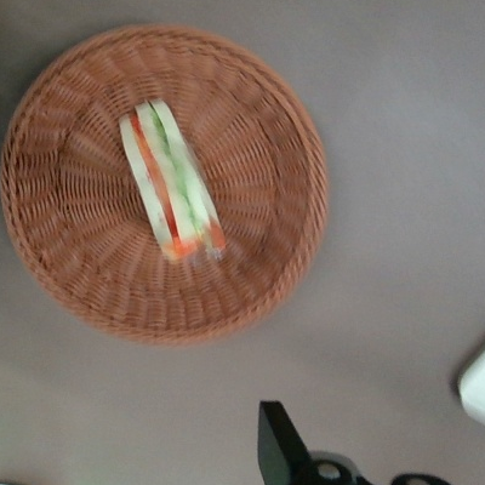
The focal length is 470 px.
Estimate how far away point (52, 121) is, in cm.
43.0
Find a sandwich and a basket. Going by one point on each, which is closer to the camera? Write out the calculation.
Sandwich: pixel (172, 194), depth ~ 38.5 cm
Basket: pixel (78, 237), depth ~ 47.0 cm
Depths: 38.5 < 47.0
Closer to the camera: sandwich
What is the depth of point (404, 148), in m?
0.450
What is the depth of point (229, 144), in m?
0.448
